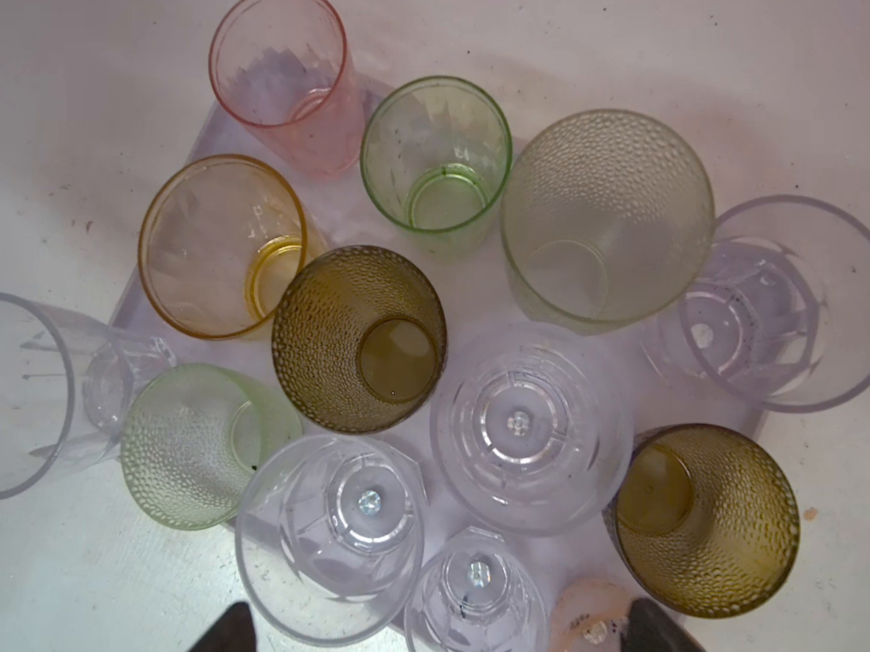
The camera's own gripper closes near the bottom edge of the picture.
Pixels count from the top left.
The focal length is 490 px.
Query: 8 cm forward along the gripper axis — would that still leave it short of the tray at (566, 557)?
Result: yes
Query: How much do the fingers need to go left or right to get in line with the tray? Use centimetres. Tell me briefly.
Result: Probably 7.3 cm to the right.
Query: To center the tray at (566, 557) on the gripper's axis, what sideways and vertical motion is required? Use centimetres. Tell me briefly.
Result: Go 7.3 cm to the right and 14.0 cm down.
